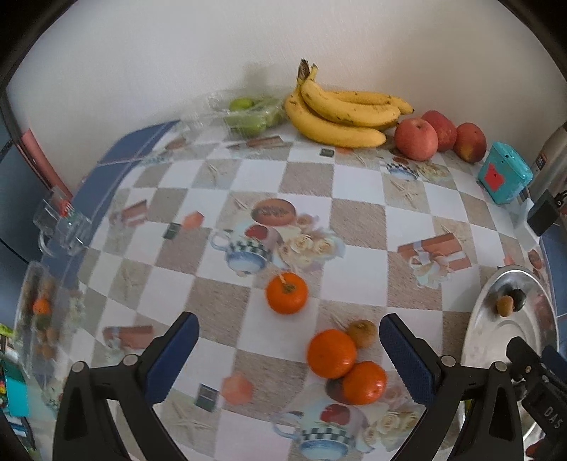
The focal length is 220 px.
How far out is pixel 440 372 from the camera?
0.06 metres

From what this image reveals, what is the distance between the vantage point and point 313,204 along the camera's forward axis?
0.25m

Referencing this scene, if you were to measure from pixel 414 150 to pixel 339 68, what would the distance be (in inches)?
8.44

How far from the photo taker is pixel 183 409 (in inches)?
5.92

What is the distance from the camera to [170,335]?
0.08 m

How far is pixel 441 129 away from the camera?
261 mm

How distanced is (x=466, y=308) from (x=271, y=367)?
215 mm

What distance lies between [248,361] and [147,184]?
1.036 feet

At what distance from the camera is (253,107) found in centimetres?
31.0

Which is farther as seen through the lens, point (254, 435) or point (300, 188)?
point (300, 188)

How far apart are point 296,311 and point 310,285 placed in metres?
0.04

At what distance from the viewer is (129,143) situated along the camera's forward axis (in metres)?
0.43

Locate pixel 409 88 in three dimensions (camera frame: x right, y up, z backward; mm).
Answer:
(236, 311, -282)

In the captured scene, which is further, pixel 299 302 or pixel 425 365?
pixel 299 302

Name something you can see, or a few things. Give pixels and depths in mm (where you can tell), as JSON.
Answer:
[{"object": "teal box", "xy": [503, 174]}, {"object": "kiwi", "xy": [361, 333], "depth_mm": 159}, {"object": "glass mug", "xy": [62, 225]}]

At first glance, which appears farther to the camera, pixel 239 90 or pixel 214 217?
pixel 239 90

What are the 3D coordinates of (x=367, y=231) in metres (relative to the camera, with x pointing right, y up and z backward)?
(0.088, 0.020, -0.228)

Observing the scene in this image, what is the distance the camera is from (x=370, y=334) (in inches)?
6.23
